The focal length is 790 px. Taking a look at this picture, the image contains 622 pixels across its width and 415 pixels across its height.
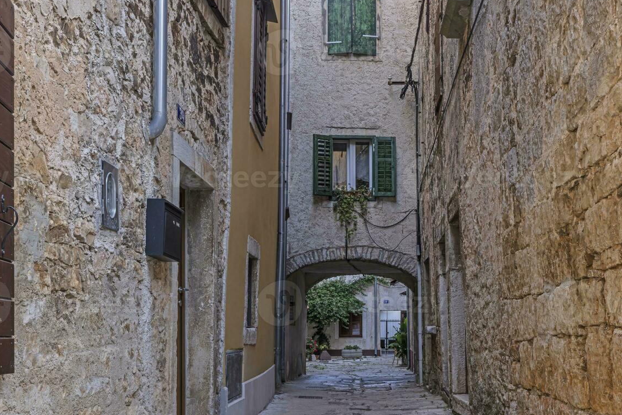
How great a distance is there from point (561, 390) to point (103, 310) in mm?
2302

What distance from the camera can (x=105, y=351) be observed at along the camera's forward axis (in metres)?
3.73

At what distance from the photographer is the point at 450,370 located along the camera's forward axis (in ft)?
28.0

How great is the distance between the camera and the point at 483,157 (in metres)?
6.14

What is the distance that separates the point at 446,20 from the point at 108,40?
405cm

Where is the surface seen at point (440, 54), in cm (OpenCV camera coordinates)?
(155, -183, 937)

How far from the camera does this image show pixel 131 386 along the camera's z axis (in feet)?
13.5

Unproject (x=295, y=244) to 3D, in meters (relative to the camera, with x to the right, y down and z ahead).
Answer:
(-0.26, 0.61, 12.99)

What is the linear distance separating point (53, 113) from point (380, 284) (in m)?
29.4

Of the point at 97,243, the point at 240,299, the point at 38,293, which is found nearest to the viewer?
the point at 38,293

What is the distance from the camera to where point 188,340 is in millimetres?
6063

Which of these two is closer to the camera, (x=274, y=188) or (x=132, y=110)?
(x=132, y=110)

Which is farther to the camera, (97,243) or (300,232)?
(300,232)

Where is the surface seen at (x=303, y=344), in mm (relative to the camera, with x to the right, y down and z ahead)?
(-146, 2811, 16251)

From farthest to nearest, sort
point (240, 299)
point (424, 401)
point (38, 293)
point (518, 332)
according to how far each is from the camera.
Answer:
1. point (424, 401)
2. point (240, 299)
3. point (518, 332)
4. point (38, 293)

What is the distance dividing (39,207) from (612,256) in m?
2.24

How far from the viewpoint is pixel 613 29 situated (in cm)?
303

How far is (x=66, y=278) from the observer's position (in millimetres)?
3253

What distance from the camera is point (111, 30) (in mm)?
3844

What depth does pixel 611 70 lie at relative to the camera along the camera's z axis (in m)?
3.05

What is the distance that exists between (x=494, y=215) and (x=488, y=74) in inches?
41.8

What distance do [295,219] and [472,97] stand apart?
672 centimetres

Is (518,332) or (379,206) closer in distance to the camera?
(518,332)
